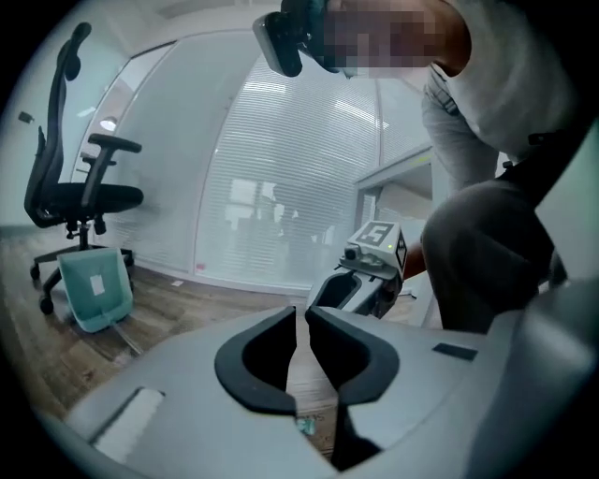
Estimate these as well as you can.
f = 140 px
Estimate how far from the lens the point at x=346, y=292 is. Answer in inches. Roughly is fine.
Approx. 8 inches.
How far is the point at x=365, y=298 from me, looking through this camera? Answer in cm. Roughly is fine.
Approx. 15 centimetres.
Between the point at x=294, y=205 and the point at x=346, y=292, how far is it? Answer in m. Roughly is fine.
Approx. 0.70 metres.
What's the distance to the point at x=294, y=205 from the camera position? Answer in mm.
Approx. 832 millimetres.
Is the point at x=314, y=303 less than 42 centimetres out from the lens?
Yes.
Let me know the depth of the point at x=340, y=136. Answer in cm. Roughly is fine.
Approx. 87 centimetres.
